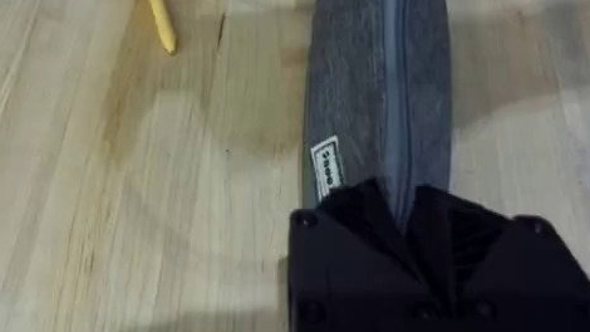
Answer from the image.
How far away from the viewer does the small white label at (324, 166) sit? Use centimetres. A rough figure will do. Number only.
23
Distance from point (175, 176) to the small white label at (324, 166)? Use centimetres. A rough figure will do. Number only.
10
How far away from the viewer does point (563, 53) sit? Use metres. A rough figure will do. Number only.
0.31
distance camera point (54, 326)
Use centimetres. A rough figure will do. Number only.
25
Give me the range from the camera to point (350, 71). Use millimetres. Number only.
224
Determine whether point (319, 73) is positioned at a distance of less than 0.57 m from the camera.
Yes.
